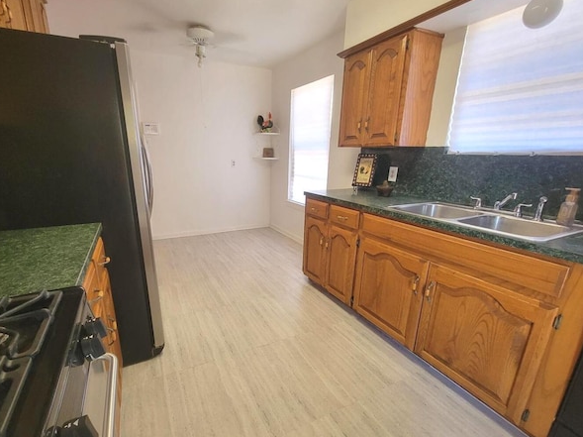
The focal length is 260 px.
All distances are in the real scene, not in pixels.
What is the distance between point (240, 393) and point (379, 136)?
6.53 feet

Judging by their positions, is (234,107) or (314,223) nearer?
(314,223)

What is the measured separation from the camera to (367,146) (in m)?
2.24

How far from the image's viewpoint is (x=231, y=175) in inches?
167

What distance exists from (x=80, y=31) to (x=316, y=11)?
2.54 m

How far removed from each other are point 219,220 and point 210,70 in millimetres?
2222

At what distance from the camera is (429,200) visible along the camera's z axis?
211 centimetres

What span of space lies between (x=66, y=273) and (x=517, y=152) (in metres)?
2.36

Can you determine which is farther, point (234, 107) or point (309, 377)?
point (234, 107)

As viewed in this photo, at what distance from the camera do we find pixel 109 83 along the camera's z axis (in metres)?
1.27

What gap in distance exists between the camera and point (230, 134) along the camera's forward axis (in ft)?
13.4

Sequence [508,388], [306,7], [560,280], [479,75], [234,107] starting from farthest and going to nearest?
[234,107] > [306,7] > [479,75] > [508,388] > [560,280]

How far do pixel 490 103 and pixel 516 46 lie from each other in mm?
331

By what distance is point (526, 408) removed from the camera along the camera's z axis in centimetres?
122

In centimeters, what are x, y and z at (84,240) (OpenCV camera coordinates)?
(-90, 9, 114)

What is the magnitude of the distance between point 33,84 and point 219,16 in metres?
1.88

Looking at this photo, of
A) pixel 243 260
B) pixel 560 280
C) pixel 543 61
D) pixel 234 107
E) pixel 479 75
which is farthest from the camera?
pixel 234 107

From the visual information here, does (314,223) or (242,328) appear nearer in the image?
(242,328)

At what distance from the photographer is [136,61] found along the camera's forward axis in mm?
3314

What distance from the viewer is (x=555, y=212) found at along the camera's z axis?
1509mm

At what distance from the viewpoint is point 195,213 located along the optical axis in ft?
13.6

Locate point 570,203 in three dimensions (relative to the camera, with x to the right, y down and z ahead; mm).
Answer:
(1416, -76, 1361)

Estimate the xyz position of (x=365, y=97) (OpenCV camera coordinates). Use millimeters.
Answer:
(610, -996, 2173)
